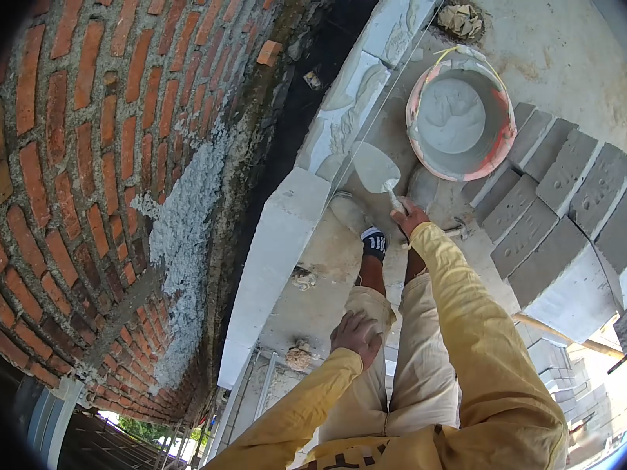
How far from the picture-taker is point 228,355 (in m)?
0.86

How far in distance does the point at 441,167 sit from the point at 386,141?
0.691 ft

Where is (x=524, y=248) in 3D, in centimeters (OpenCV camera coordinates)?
(45.4, 3.4, 37.0)

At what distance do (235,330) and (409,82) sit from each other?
3.041 feet

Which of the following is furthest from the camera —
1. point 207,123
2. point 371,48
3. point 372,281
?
point 207,123

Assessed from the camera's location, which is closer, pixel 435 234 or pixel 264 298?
pixel 435 234

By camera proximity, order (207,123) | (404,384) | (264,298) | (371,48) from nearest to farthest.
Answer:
(371,48)
(404,384)
(264,298)
(207,123)

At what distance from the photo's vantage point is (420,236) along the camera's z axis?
0.47 metres

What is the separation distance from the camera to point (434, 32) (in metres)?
0.46

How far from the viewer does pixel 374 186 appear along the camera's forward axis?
1.890ft

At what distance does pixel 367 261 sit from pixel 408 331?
0.874 feet

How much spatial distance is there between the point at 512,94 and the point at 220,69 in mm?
938

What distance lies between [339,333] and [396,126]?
23.24 inches

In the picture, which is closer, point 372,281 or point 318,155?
point 318,155

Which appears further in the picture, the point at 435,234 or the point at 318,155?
the point at 318,155

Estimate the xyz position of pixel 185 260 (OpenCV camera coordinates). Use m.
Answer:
(-0.632, 0.127, 1.062)

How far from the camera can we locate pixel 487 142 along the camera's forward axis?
0.47 m

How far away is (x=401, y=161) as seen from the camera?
0.69m

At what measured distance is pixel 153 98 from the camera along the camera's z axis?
415 millimetres

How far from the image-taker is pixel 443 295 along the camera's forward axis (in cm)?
35.7

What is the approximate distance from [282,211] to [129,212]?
0.48 metres

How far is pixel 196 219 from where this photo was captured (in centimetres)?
100.1

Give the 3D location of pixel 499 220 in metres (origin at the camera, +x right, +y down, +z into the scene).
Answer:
(0.472, -0.033, 0.478)
